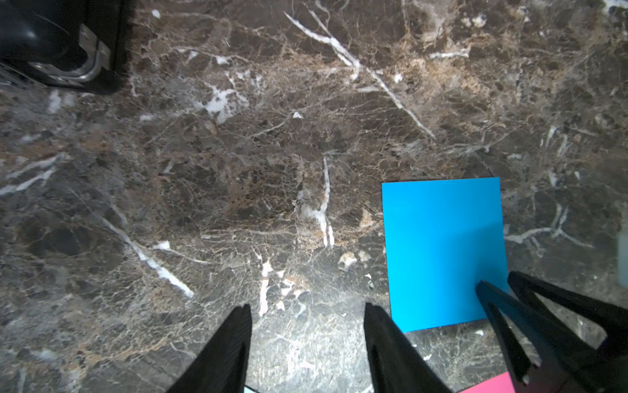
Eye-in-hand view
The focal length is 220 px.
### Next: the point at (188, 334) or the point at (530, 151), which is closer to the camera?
point at (188, 334)

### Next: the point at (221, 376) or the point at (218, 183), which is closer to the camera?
point at (221, 376)

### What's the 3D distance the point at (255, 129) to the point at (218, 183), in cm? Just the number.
5.0

